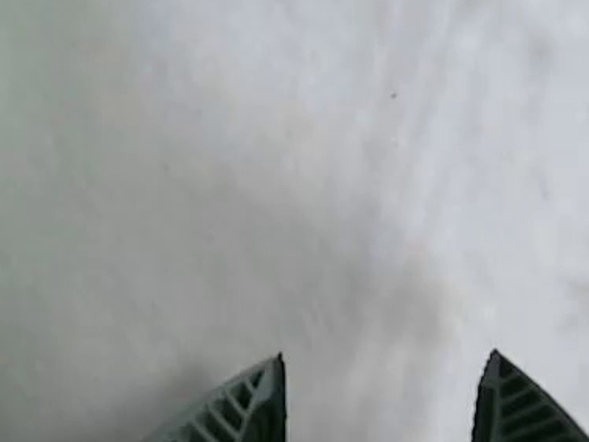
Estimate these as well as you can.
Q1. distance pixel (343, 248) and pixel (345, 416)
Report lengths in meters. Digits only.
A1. 0.032

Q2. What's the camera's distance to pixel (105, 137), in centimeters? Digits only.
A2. 13.2

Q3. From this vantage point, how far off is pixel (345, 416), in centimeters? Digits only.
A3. 13.3

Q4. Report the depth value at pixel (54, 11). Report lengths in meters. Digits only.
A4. 0.130

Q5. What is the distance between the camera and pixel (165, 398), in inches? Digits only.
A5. 5.5

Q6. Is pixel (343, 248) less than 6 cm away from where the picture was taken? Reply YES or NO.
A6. NO.

